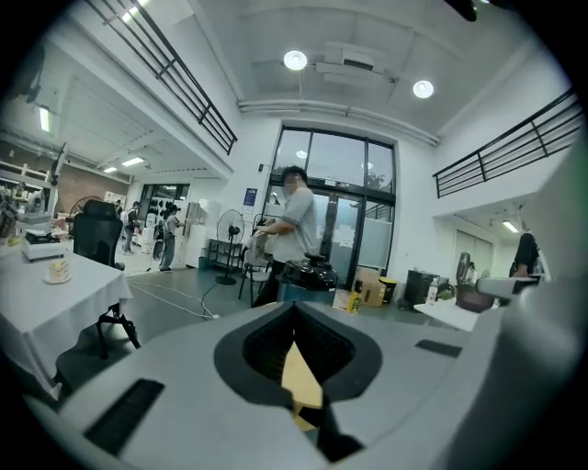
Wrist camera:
Which sits closer to the camera, the spot at pixel (180, 285) or the spot at pixel (307, 282), in this frame?
Answer: The spot at pixel (307, 282).
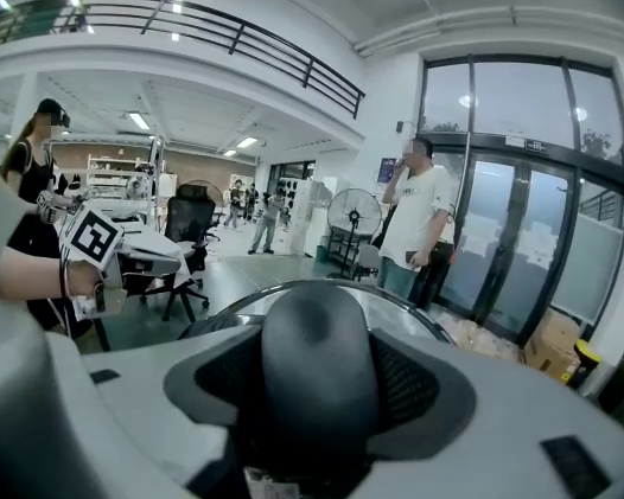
Which sits closer to the camera, the spot at pixel (357, 100) or the spot at pixel (198, 272), in this frame?
Answer: The spot at pixel (198, 272).
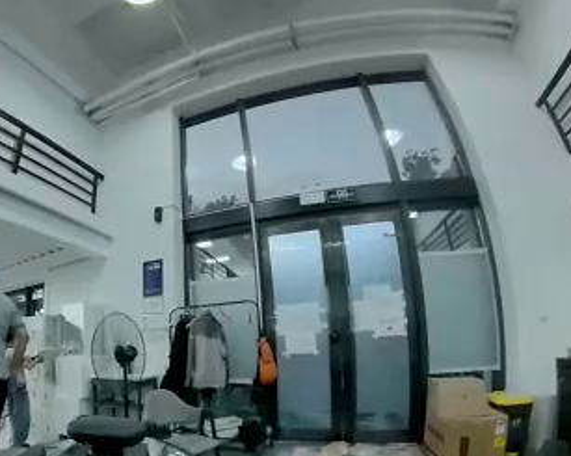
Which sits closer to the camera, the spot at pixel (339, 430) or the spot at pixel (80, 287), in this frame?
Answer: The spot at pixel (339, 430).
